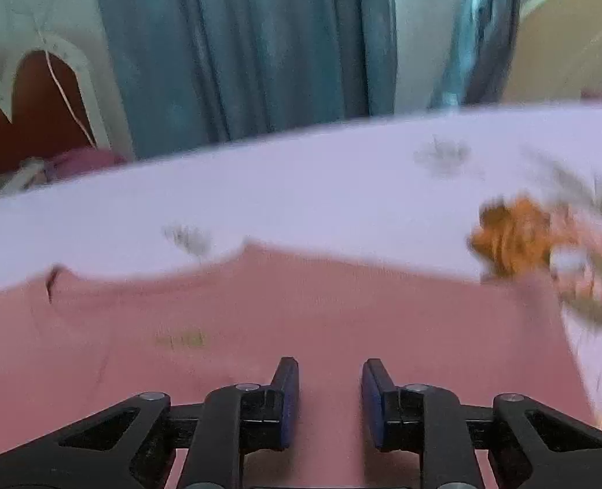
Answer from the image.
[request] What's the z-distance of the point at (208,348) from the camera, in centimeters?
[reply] Depth: 22.0 cm.
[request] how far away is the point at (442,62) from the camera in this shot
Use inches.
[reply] 46.0 in from the camera.
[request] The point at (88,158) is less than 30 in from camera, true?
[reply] Nope.
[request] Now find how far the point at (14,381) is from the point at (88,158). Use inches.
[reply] Looks like 49.0 in.
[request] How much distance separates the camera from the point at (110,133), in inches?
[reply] Estimated at 51.8 in.
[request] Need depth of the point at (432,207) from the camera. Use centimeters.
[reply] 30.5 cm, roughly.
